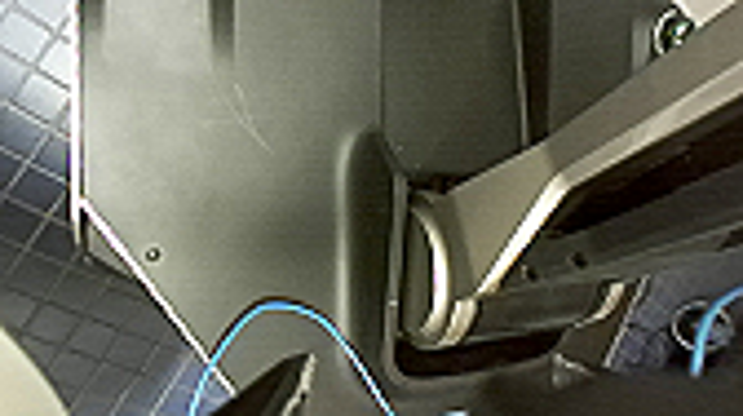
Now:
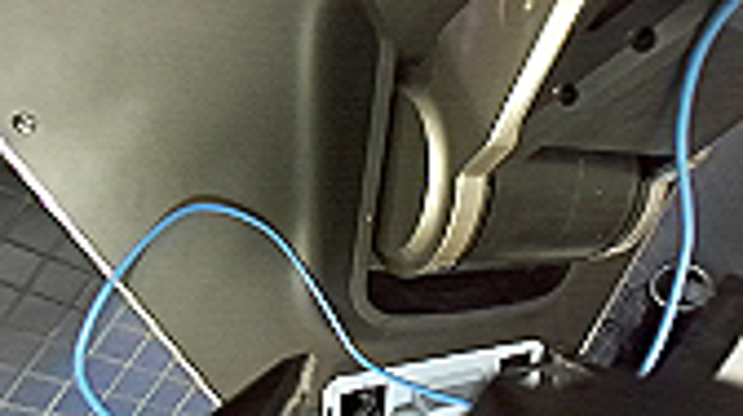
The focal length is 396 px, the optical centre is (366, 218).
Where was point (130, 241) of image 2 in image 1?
[219, 328]
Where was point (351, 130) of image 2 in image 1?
[377, 240]
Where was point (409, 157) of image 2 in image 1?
[420, 261]
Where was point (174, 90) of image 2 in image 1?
[250, 222]
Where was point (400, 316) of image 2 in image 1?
[421, 378]
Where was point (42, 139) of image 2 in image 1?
[165, 265]
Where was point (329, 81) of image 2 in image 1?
[358, 204]
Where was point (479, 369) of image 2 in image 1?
out of view
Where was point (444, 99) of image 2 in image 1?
[443, 223]
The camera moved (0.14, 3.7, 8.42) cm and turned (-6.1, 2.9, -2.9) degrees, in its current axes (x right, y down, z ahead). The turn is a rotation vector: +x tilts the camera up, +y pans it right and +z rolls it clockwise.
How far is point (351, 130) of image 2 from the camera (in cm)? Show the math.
Match in image 1: (377, 240)
Lens distortion: small
With the camera's turn undone = (377, 240) rotated by (6.1, -2.9, 2.9) degrees = (357, 198)
Shift in y = 198 - 130 = 68 px
Pixels from centre = 198 - 218 = -20 px
Depth = (focal length * move down - pixels from centre * move ahead) / shift = (396 * 3.7 - (-20) * 8.42) / 68 = (1465.2 - (-168.4)) / 68 = 1633.6 / 68 = 24.0 cm
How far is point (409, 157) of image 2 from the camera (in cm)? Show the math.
Match in image 1: (420, 261)
Lens distortion: small
With the camera's turn undone = (420, 261) rotated by (6.1, -2.9, 2.9) degrees = (398, 221)
Shift in y = 221 - 157 = 64 px
Pixels from centre = 221 - 218 = 3 px
Depth = (focal length * move down - pixels from centre * move ahead) / shift = (396 * 3.7 - 3 * 8.42) / 64 = (1465.2 - 25.26) / 64 = 1439.94 / 64 = 22.5 cm
